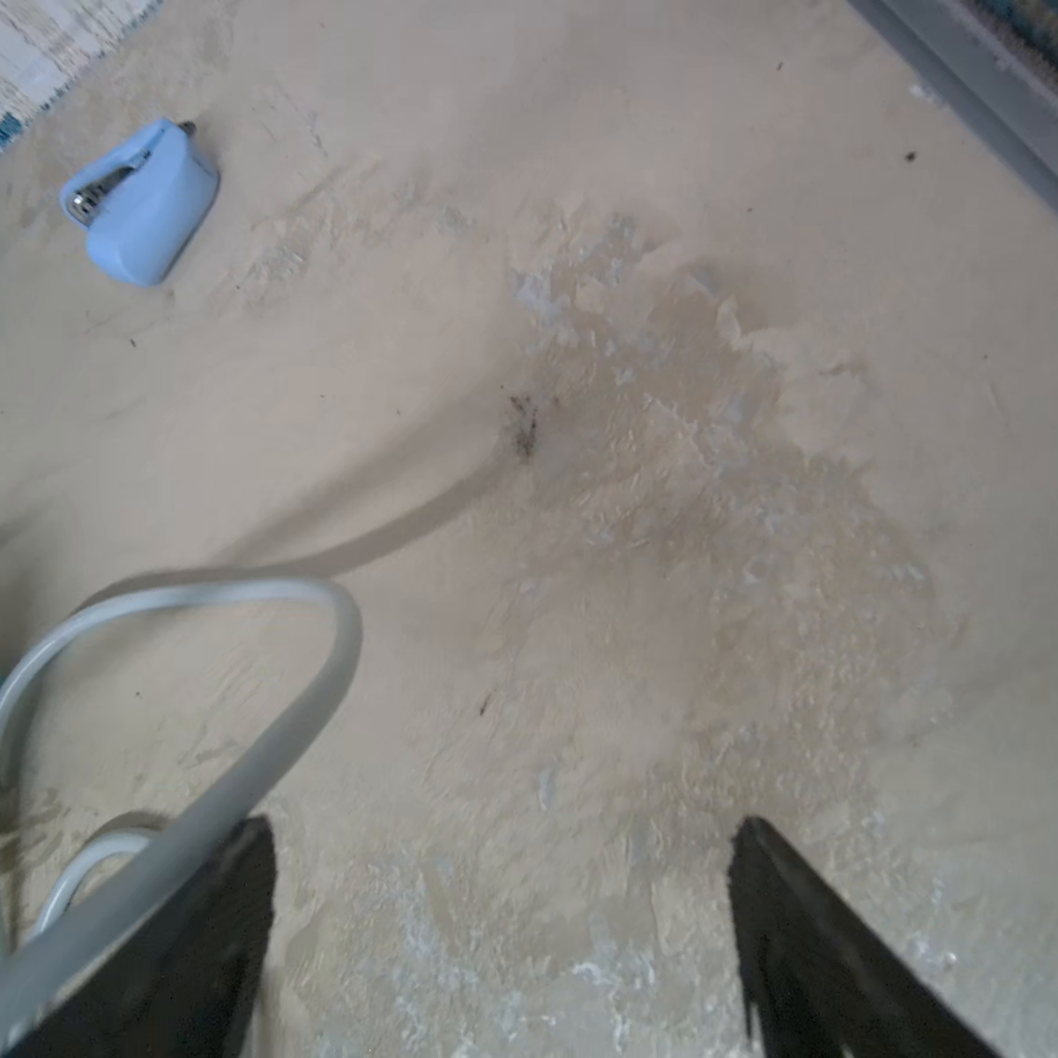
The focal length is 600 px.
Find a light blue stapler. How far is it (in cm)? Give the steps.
Location: (140, 196)
Opposite edges: (86, 248), (212, 164)
Size in the image = sqrt((212 - 86)^2 + (248 - 164)^2) = 151 px
Actual size: about 5.9 cm
Distance from the camera = focal length * actual size / size in the image = 600 * 5.9 / 151 = 23.4 cm
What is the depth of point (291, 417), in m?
0.221
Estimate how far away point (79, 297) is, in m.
0.274
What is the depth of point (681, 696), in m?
0.161
